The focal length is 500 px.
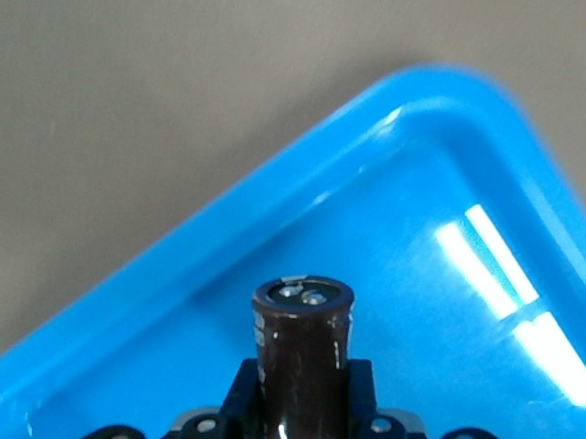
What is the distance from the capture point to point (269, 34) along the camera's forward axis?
0.192 m

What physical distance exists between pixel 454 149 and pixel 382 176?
0.096ft

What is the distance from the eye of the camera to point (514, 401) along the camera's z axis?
202 mm

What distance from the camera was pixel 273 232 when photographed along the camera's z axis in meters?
0.199

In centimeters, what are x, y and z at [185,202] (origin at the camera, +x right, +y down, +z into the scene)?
(-4.3, -0.7, 20.4)

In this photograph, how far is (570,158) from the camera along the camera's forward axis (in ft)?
0.619

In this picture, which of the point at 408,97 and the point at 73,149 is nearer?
the point at 408,97

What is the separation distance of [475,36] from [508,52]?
15mm

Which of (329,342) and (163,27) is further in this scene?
(163,27)

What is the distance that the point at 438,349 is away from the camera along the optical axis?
0.662ft

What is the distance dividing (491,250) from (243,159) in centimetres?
10.6

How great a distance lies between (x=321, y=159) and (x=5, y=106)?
0.433ft

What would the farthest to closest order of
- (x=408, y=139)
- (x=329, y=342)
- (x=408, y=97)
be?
1. (x=408, y=139)
2. (x=408, y=97)
3. (x=329, y=342)

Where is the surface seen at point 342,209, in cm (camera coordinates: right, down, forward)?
(2.0, -0.4, 19.6)

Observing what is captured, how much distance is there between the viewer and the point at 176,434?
12.5 centimetres

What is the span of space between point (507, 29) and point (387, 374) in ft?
0.483

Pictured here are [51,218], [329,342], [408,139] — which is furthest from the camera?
[51,218]

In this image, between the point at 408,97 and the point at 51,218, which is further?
the point at 51,218

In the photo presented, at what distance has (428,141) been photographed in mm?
187

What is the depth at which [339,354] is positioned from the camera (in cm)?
13.6

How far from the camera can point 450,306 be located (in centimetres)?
19.9

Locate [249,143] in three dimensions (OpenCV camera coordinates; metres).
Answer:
(-0.017, -0.030, 0.198)

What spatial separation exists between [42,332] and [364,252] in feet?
0.400
